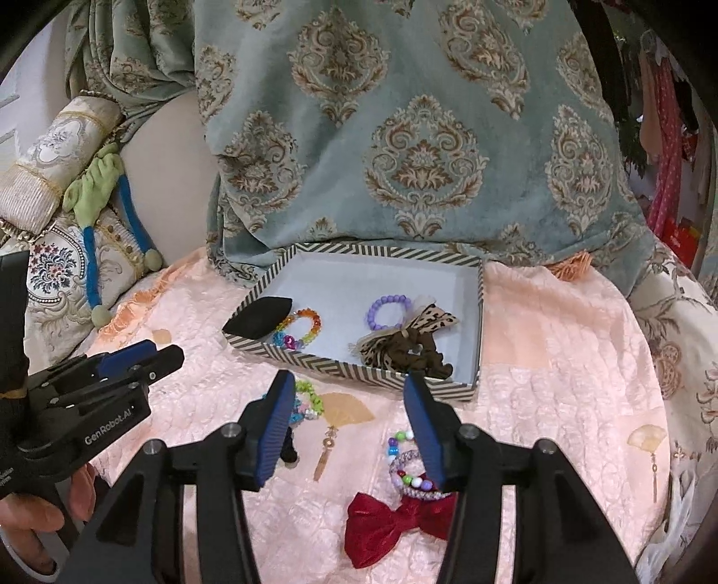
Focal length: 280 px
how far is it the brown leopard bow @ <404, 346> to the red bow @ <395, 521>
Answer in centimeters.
roughly 18.4 cm
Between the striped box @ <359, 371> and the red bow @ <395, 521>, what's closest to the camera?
the red bow
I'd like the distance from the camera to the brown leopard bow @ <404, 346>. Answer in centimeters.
roughly 29.6 cm
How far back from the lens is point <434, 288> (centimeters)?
roughly 39.2 cm
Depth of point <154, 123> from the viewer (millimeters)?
roughly 522 mm
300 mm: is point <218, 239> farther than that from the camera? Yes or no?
yes
